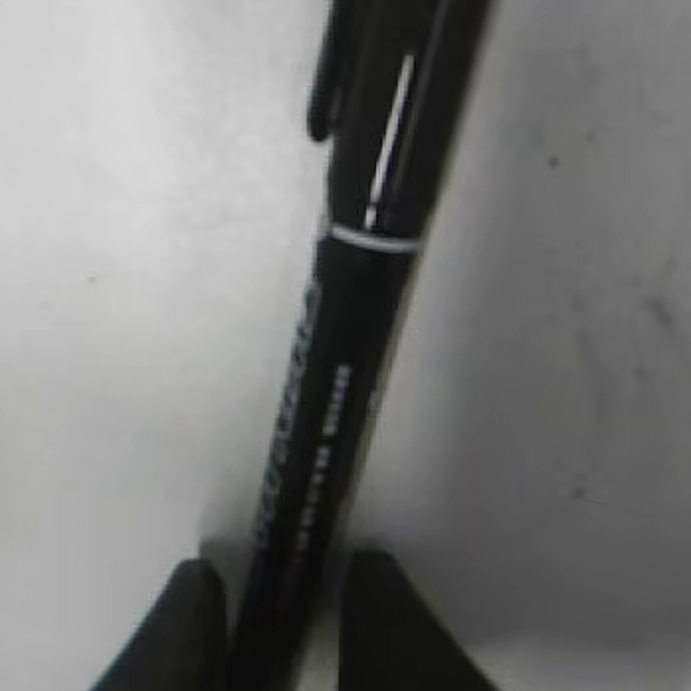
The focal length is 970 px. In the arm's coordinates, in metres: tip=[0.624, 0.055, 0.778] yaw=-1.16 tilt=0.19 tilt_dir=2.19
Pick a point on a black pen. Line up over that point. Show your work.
Black pen: pixel (398, 50)
Where the gripper would land: (284, 633)
Offset right in the image ≈ 0.010 m
Offset up in the image ≈ 0.069 m
Image right, in the arm's axes = (cos(yaw), sin(yaw)) = (cos(-1.16), sin(-1.16)) = (0.399, -0.917)
Image up, in the arm's axes = (-sin(yaw), cos(yaw)) = (0.917, 0.399)
Move = offset right × image right + offset up × image up = 0.010 × (0.399, -0.917) + 0.069 × (0.917, 0.399) = (0.067, 0.018) m
Target = tip + move = (0.624, 0.055) + (0.067, 0.018) = (0.691, 0.073) m
Distance to move = √(0.067² + 0.018²) = 0.069 m
Lined up already (within 0.02 m)? 0.069 ≥ 0.02, so no
